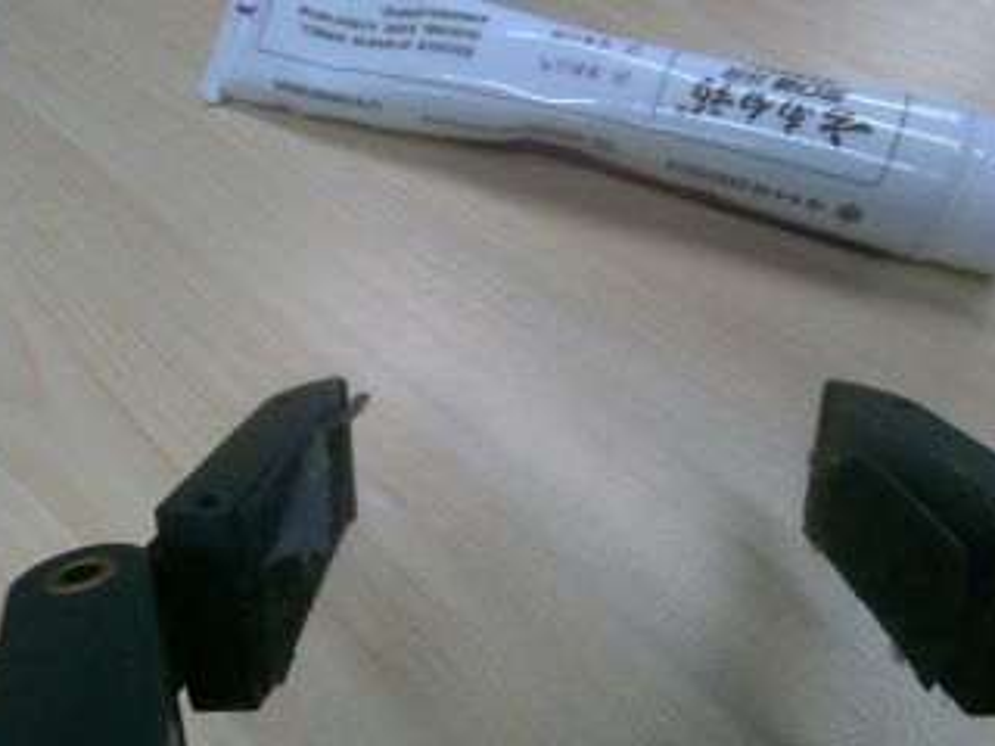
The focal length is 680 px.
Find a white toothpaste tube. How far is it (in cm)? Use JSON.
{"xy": [934, 181], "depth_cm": 12.2}
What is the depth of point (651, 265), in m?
0.148
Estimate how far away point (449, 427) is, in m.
0.133
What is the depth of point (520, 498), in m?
0.125
